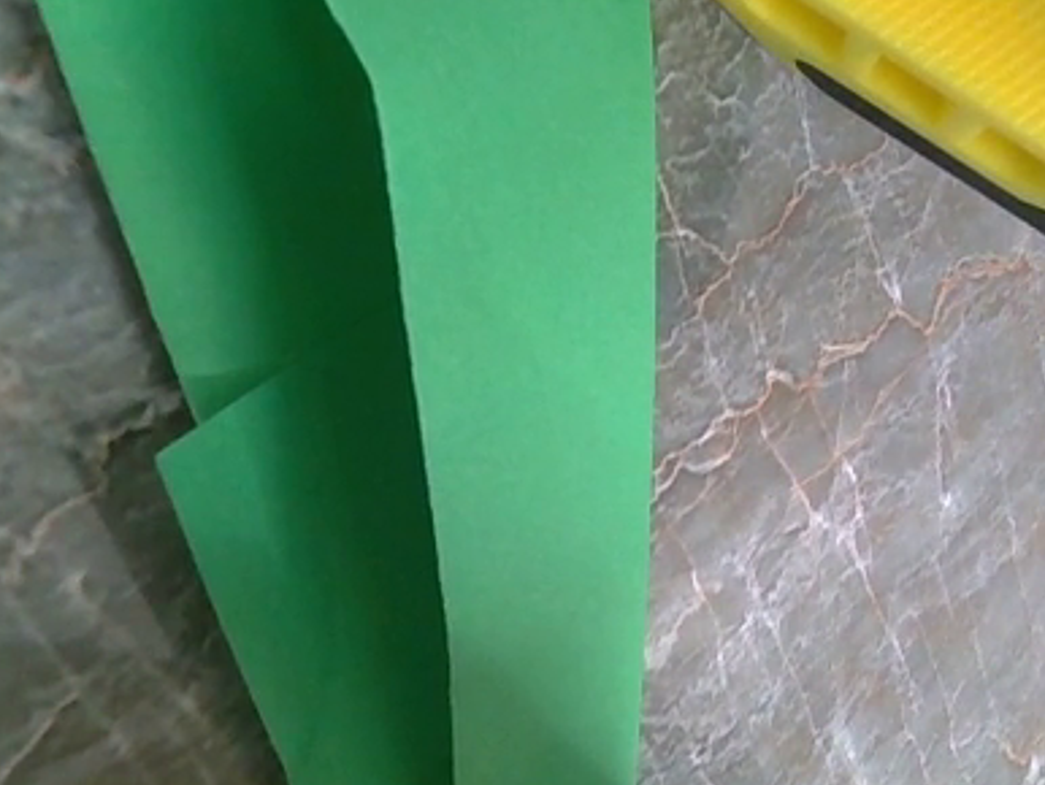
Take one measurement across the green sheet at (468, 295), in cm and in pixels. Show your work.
Real size ≈ 3.6 cm
Opposite edges: (182, 379), (652, 242)
Size in pixels = √((652 − 182)² + (379 − 242)²) = 490 px
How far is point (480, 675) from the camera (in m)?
0.079
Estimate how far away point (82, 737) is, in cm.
6.4
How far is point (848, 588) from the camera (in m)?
0.127
